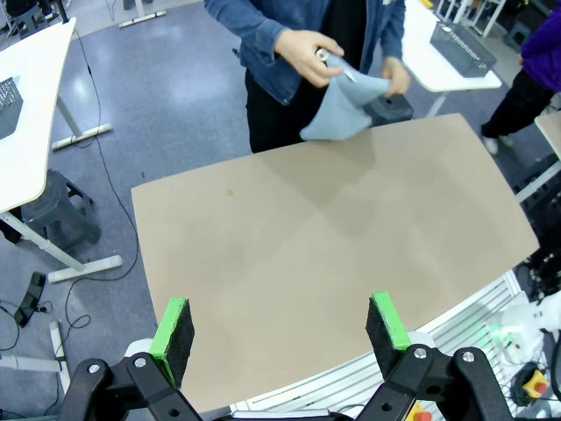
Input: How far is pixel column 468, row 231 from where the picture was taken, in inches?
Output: ~33.3in
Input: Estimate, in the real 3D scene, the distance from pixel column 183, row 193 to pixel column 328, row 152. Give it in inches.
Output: ~16.9in
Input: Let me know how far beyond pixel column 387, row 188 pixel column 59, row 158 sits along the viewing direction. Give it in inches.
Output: ~37.6in
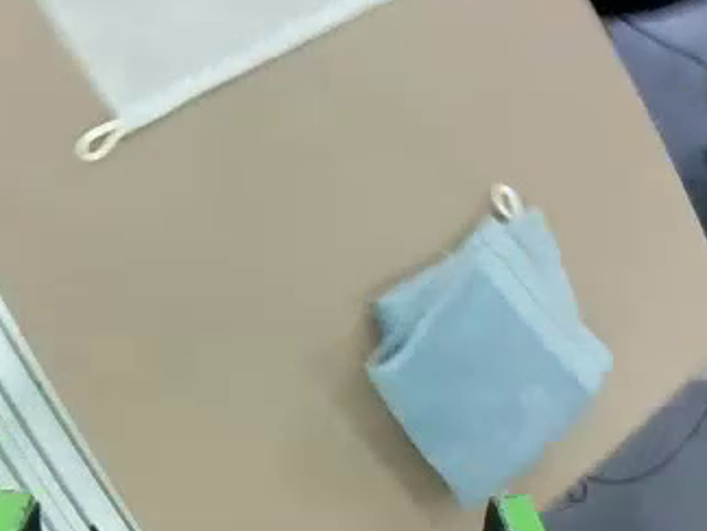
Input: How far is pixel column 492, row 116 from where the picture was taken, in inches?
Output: ~26.3in
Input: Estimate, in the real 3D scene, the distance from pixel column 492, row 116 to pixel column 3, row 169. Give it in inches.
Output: ~15.8in
